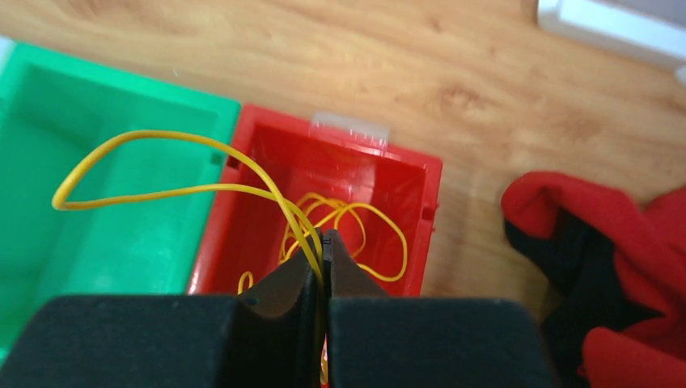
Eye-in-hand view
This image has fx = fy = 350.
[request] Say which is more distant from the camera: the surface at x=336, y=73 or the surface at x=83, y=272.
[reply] The surface at x=336, y=73 is farther.
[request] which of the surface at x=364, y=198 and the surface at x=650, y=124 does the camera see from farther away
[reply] The surface at x=650, y=124 is more distant.
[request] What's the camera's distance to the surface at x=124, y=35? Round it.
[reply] Depth: 27cm.
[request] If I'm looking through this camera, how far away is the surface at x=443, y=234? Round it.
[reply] Maybe 28cm.
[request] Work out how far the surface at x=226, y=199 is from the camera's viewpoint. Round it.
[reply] Depth: 18cm.
